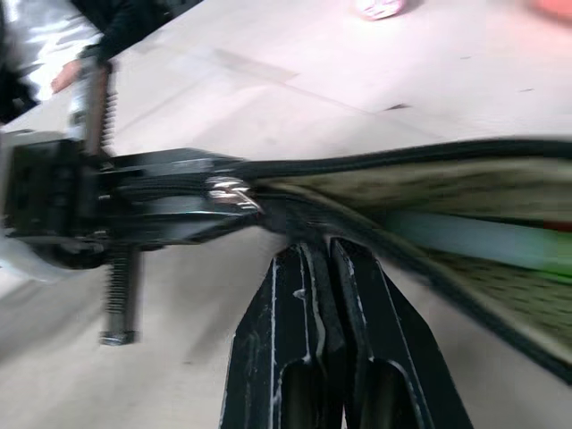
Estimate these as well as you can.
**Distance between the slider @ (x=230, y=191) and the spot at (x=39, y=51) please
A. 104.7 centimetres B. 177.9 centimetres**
A

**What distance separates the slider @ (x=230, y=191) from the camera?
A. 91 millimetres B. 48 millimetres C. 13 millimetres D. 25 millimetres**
A

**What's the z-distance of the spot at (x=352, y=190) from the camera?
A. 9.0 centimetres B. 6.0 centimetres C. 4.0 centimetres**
A

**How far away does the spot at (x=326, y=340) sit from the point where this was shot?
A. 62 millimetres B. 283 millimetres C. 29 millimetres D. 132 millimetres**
A

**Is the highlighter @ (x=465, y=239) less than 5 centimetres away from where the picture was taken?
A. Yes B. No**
B

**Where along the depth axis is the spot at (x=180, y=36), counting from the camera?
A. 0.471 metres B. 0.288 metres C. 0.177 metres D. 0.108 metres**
A

